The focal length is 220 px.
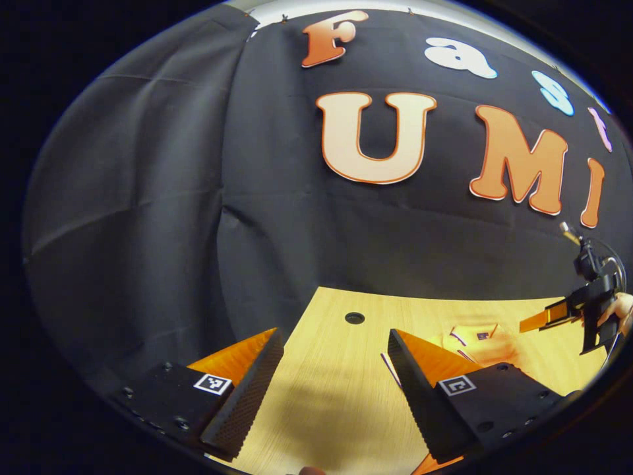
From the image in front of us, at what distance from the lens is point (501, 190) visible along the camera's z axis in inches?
16.00

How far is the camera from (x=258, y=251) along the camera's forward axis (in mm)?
645

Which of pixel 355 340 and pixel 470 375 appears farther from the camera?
pixel 355 340

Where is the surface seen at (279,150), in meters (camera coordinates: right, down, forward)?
(-0.113, -0.292, 0.570)

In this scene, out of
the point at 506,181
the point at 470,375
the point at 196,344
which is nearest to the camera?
the point at 470,375

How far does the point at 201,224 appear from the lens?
20.39 inches

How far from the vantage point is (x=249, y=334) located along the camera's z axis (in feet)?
2.247

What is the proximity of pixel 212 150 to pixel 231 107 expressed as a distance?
0.177 metres

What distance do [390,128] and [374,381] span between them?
689 millimetres

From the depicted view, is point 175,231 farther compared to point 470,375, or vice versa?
point 175,231

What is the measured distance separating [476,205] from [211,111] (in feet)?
2.690

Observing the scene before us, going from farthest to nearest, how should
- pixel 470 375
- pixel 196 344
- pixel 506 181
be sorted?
pixel 196 344 → pixel 506 181 → pixel 470 375

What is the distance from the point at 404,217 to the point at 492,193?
0.281 meters

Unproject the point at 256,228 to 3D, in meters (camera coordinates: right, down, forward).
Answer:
(-0.181, -0.031, 0.618)

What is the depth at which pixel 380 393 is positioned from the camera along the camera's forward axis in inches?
10.94

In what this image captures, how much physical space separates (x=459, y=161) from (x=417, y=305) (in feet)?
1.658

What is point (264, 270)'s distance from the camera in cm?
66.3

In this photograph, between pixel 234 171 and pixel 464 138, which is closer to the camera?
pixel 464 138

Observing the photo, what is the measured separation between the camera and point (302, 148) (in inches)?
22.77

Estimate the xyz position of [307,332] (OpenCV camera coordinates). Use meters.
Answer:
(-0.027, 0.269, 0.482)

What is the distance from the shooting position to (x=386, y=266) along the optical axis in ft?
2.075

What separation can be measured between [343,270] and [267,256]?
0.823 feet

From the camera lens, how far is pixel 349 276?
2.248 feet
